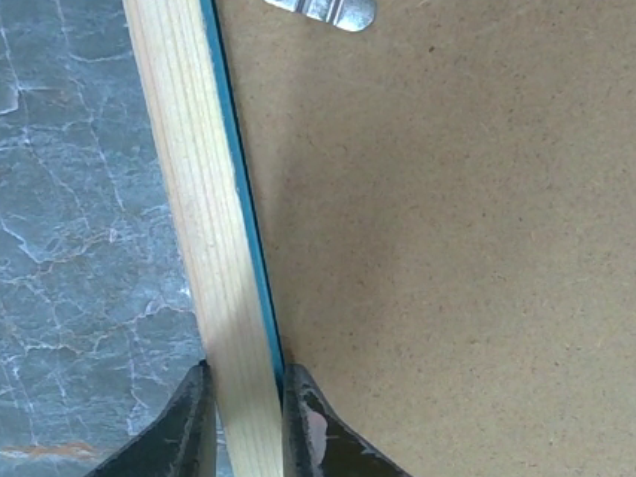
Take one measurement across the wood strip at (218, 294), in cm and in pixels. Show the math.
Actual span ≈ 1.5 cm
Endpoints: (194, 300), (257, 285)
Span in pixels = √((257 - 194)² + (300 - 285)²) = 65 px
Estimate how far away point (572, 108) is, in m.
0.130
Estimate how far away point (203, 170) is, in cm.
14.2
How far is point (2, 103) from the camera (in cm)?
14.9
